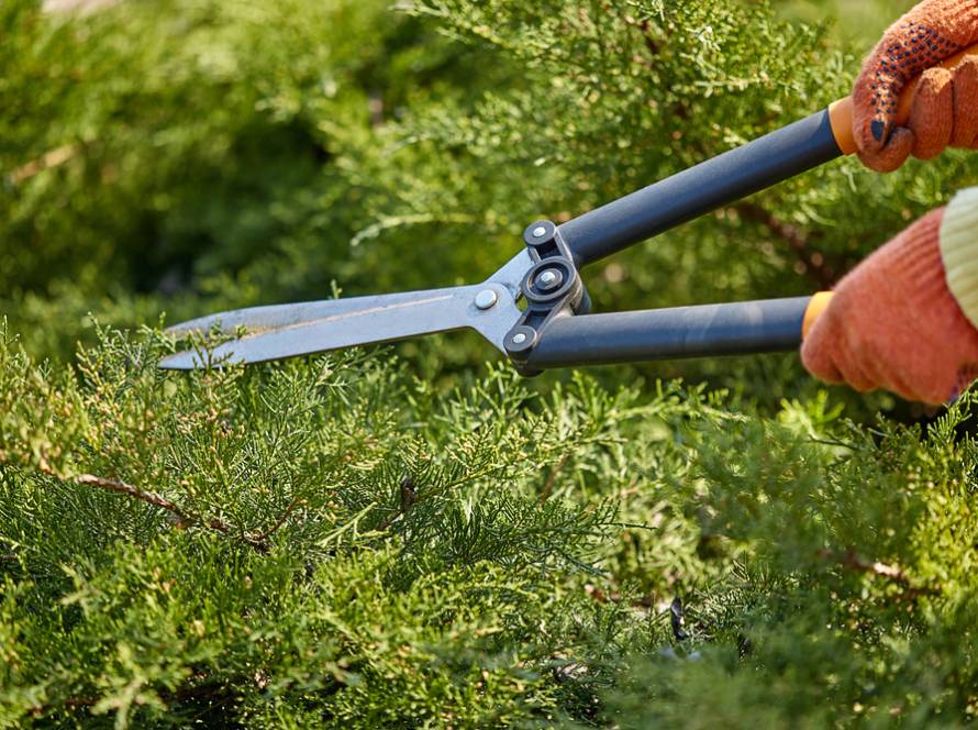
1. At what distance from the camera does the thuja branch near x=175, y=508 appear?
about 0.975 meters
2. The shear hinge mechanism near x=545, y=292 from the hedge shears near x=562, y=277, distance?
about 0.015 meters
3. How far does the camera sit from the gray shear handle near x=676, y=332?
about 0.915 meters
4. Tell me the distance from the viewpoint to the shear hinge mechanism.
about 1.012 meters
5. What's the 3D distance the thuja branch near x=175, y=508 to the metal shear blade near x=358, y=322?
about 0.184 meters
6. How much distance separates the camera from the metal shear blade near x=358, y=322?
about 1.067 meters
7. I'd like the distance from the camera to the hedge shears.
about 1.012 meters
